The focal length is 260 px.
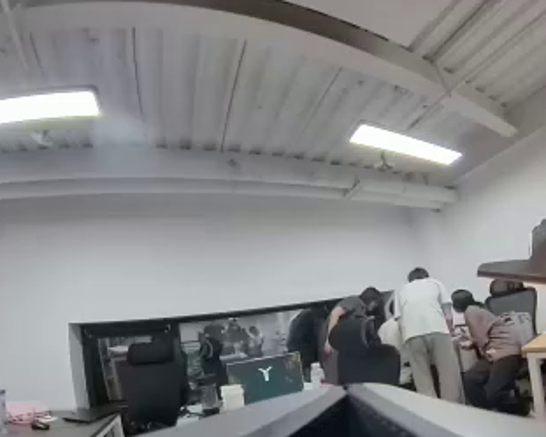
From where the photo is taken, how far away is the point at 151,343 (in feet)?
6.36

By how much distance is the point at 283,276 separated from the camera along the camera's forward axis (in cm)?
266.6

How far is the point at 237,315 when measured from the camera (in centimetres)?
244.6

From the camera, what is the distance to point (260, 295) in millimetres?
2543

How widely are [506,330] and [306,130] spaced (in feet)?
7.90

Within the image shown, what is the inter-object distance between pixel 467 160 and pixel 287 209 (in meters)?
2.23

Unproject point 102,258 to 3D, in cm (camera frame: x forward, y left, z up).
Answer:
(225.7, 155.2, -31.9)

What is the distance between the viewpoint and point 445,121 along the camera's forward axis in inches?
91.50

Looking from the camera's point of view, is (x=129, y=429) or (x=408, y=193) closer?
(x=129, y=429)

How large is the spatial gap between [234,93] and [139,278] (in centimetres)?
175.2

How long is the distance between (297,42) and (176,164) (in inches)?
49.46

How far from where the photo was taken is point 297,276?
2.71 meters

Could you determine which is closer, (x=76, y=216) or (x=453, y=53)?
(x=453, y=53)

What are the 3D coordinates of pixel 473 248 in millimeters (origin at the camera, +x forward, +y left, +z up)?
(2591, -2367, -292)

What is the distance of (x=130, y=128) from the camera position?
220.9cm

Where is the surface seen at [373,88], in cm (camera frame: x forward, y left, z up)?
(204.7, -79.2, 111.3)

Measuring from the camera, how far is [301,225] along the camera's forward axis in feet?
9.56

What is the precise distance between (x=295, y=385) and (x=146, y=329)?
5.909 feet

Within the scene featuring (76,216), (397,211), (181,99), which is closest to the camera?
(181,99)

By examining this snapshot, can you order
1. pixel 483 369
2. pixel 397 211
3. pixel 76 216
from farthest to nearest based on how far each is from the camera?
pixel 397 211, pixel 76 216, pixel 483 369

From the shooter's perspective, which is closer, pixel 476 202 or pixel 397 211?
pixel 476 202

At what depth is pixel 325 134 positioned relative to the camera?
8.434ft

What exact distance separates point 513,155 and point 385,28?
2.22 meters
